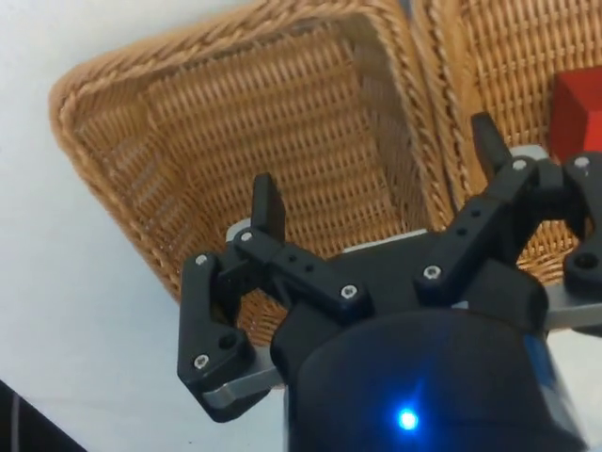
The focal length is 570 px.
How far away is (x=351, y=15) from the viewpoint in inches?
11.10

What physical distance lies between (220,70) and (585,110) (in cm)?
20.9

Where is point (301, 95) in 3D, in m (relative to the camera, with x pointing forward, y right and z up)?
(0.359, -0.001, 0.088)

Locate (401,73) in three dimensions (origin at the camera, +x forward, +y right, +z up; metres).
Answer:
(0.296, 0.051, 0.084)

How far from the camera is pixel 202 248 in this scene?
0.418 meters

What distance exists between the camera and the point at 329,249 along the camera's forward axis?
44.7cm

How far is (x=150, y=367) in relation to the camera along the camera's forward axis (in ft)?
1.849

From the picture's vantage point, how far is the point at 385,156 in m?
0.382

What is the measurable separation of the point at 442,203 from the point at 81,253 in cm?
28.6

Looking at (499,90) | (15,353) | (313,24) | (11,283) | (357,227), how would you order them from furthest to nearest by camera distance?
1. (15,353)
2. (11,283)
3. (357,227)
4. (499,90)
5. (313,24)

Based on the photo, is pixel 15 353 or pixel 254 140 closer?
pixel 254 140

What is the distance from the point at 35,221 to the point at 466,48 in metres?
0.329

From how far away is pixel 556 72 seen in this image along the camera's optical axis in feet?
1.138

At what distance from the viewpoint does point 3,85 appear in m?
0.362

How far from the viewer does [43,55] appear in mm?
348

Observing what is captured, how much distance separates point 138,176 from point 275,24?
140 mm

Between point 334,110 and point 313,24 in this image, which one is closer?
point 313,24

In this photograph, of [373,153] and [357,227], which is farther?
[357,227]

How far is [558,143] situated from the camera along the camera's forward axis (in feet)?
1.196

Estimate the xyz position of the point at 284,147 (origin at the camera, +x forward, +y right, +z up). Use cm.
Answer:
(38.5, -1.2, 6.0)

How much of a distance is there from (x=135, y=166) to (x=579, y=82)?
26.9cm

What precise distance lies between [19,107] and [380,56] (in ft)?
0.771

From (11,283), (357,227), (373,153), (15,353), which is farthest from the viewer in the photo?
(15,353)
